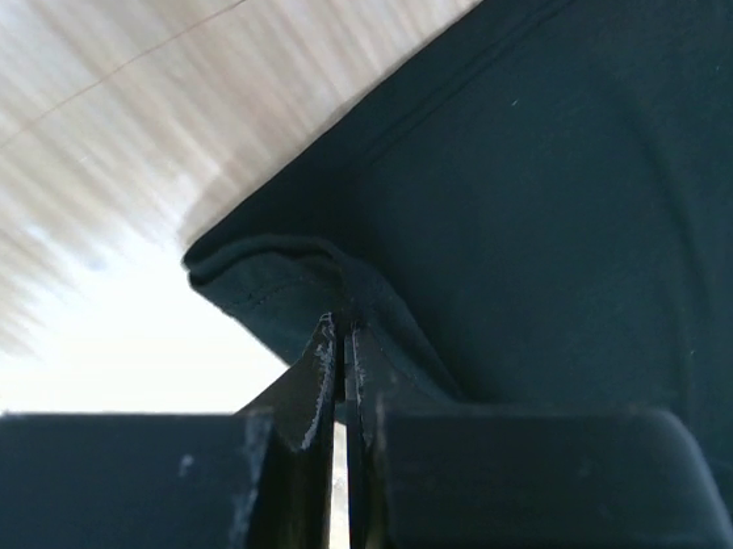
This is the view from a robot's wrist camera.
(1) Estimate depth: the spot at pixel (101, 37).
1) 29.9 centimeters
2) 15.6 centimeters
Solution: 2
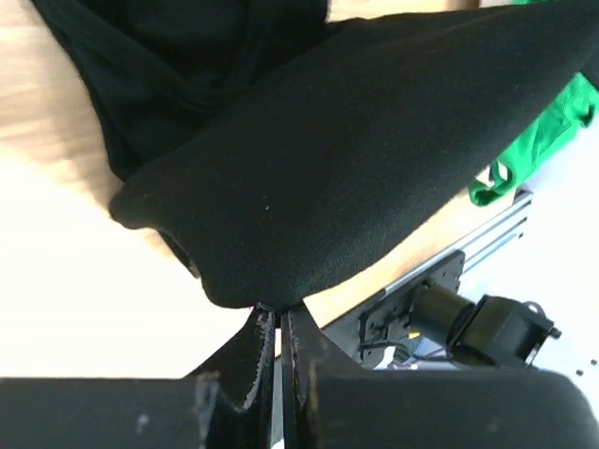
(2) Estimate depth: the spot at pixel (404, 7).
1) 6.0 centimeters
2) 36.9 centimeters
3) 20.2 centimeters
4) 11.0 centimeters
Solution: 2
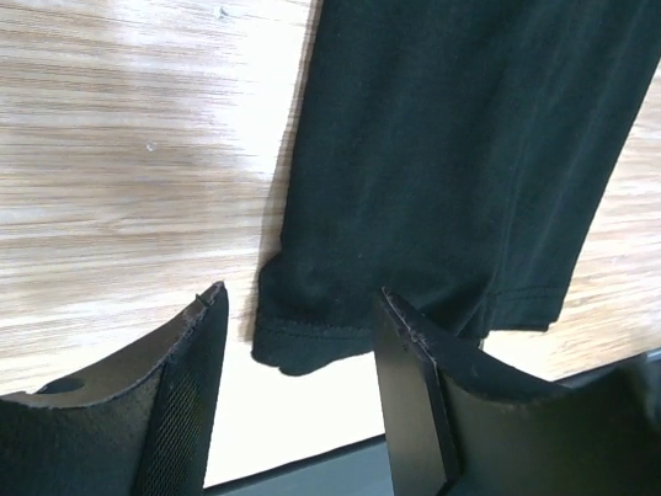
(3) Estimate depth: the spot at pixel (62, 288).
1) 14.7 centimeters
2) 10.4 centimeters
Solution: 1
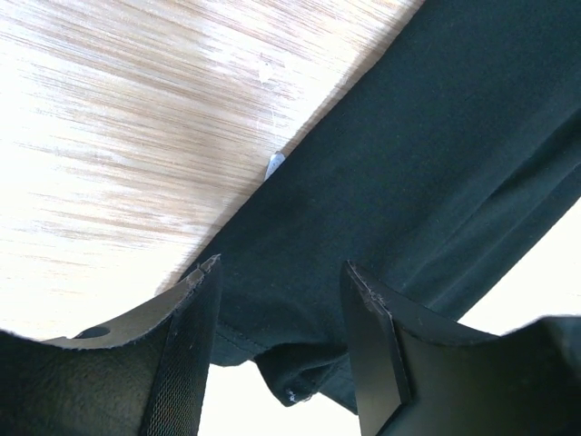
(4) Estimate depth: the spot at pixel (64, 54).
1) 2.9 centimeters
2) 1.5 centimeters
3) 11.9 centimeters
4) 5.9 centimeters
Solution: 3
